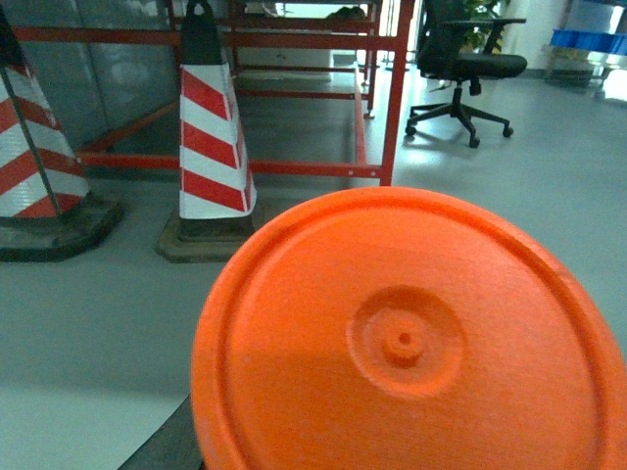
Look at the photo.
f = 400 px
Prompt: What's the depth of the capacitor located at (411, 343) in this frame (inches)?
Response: 2.9 inches.

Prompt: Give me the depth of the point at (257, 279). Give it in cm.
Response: 7.7 centimeters.

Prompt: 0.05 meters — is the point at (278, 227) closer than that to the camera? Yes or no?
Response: No.

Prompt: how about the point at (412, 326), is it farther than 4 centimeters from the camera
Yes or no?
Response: Yes.

